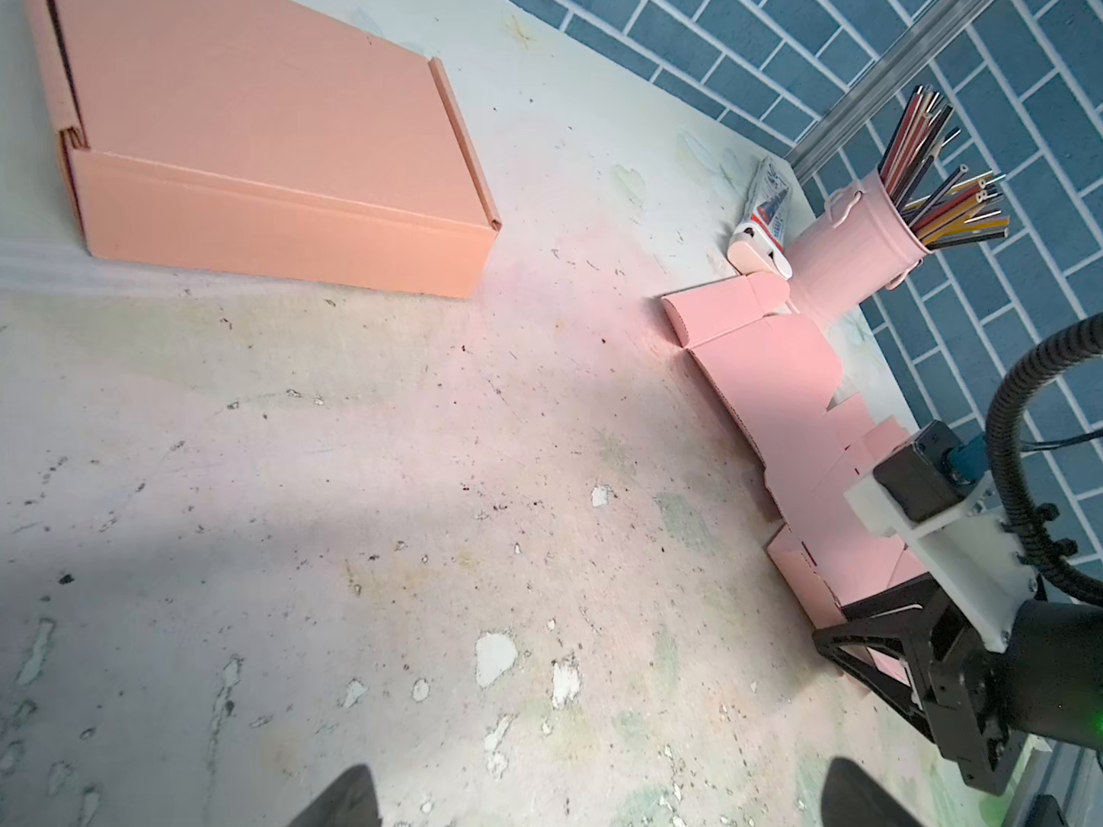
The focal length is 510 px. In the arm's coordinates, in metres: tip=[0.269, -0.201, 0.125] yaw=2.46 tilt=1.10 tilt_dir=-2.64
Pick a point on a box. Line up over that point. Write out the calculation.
Box: pixel (262, 139)
Spot straight below the gripper: (389, 792)
Error right in the picture ≈ -0.096 m
Error up in the picture ≈ 0.200 m
Picture right, in the arm's axes = (cos(yaw), sin(yaw)) = (cos(2.46), sin(2.46)) = (-0.777, 0.630)
Picture up, in the arm's axes = (-sin(yaw), cos(yaw)) = (-0.630, -0.777)
Move = error right * picture right + error up * picture up = -0.096 * (-0.777, 0.630) + 0.200 * (-0.630, -0.777) = (-0.051, -0.216) m
Target = tip + move = (0.269, -0.201) + (-0.051, -0.216) = (0.218, -0.417) m
Distance to move = sqrt((-0.051)^2 + (-0.216)^2) = 0.222 m
Lined up before the move (within 0.02 m)? 0.222 >= 0.02, so no
